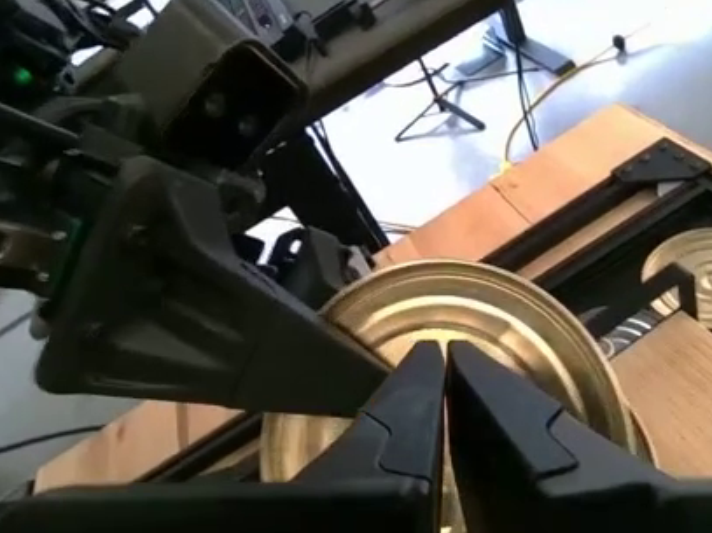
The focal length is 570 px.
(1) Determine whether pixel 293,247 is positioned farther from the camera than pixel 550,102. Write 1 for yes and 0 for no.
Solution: 0
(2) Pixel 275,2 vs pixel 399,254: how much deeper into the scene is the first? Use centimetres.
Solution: Around 17.7 centimetres
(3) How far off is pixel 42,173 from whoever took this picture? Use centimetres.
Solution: Around 14.0 centimetres
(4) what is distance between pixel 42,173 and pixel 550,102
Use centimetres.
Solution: Around 220.0 centimetres
